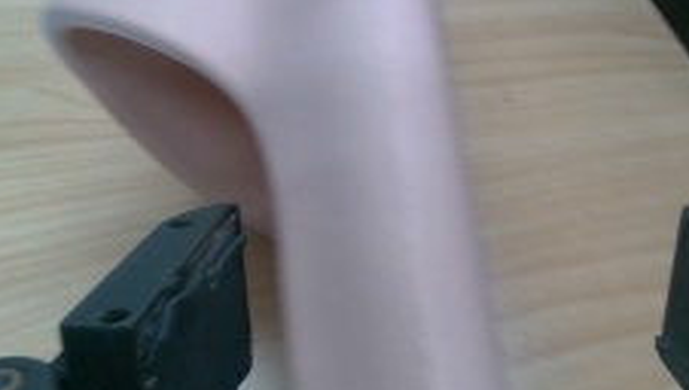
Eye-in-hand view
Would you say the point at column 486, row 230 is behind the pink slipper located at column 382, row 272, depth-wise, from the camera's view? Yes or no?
yes

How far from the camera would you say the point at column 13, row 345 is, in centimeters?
16.9 cm

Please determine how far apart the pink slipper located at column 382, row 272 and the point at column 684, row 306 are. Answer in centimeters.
4.7 cm

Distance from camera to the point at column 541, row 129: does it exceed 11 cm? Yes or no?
yes

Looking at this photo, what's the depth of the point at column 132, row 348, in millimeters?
72 mm

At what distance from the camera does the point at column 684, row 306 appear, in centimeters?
9.6 cm

